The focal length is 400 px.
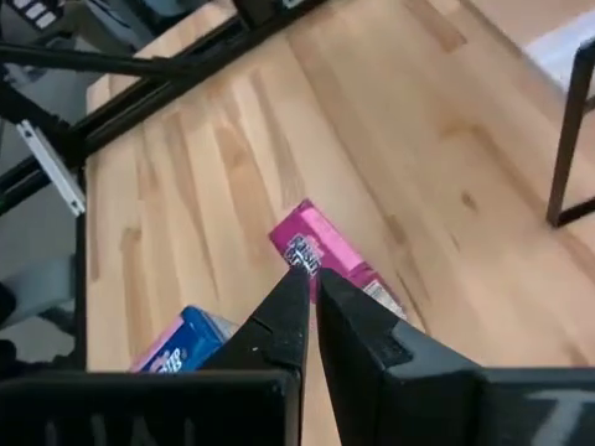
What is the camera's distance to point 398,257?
0.363m

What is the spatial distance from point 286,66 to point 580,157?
35.2 cm

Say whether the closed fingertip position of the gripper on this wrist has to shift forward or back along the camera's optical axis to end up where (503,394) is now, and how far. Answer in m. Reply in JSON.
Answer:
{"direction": "back", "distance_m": 0.075}

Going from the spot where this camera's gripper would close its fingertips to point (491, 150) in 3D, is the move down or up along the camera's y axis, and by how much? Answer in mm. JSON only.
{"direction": "up", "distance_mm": 83}

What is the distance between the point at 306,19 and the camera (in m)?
0.557

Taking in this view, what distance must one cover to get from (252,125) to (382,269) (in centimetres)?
26.0

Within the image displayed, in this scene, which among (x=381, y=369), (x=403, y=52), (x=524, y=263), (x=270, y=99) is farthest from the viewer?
(x=270, y=99)

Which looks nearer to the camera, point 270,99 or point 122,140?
point 270,99

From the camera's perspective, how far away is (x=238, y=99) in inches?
21.50

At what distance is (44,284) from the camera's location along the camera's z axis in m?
0.555

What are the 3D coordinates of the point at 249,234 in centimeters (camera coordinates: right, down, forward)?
(-5.3, 1.3, 44.1)

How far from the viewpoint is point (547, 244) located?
31.9 centimetres

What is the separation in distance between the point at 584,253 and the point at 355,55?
32.5cm

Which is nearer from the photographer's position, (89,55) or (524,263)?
(524,263)

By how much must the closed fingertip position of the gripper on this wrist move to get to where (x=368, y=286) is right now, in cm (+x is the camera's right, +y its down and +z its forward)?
(3.7, 2.1, 13.5)

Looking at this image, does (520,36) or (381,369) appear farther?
(520,36)

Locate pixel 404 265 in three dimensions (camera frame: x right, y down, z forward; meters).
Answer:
(0.094, 0.037, 0.357)

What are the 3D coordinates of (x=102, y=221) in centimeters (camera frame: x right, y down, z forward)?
(-27.7, -0.3, 55.6)

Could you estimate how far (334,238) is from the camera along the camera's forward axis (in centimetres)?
25.5

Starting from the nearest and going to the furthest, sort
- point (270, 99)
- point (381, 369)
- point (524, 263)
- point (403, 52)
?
point (381, 369) < point (524, 263) < point (403, 52) < point (270, 99)

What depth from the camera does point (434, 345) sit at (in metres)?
0.066

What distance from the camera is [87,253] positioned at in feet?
1.776

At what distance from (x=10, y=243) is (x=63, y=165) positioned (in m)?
1.709

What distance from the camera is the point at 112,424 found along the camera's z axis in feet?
0.110

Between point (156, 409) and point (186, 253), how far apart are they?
0.450 m

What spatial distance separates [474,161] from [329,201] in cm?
14.0

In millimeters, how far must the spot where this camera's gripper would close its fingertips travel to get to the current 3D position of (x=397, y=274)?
261
